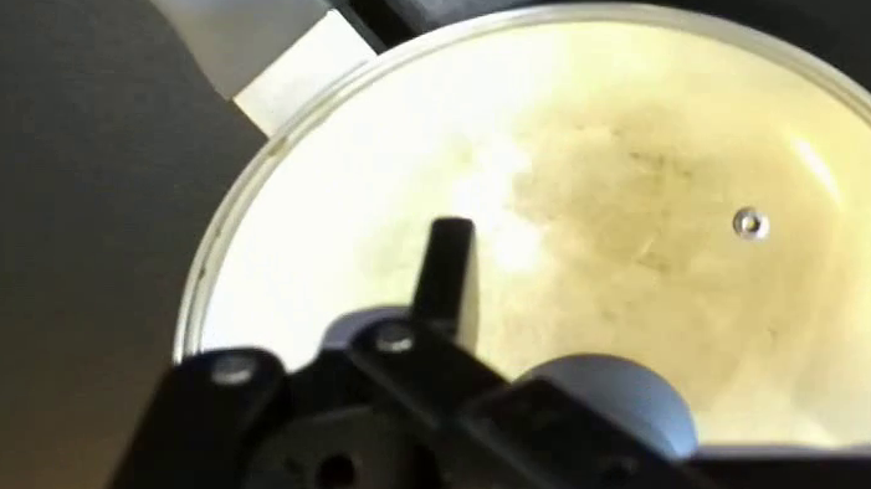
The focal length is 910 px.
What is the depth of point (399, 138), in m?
0.35
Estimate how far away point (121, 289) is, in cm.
36.9
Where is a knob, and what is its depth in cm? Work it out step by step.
Position in the image: (626, 395)
Endpoints: (550, 361), (696, 432)
Apparent size = √((696 − 550)² + (432 − 361)²) = 162 px
Actual size ≈ 4.7 cm
Distance from the camera = focal length × actual size ÷ apparent size = 910 × 4.7 ÷ 162 = 26.4 cm
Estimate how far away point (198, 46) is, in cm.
27.9
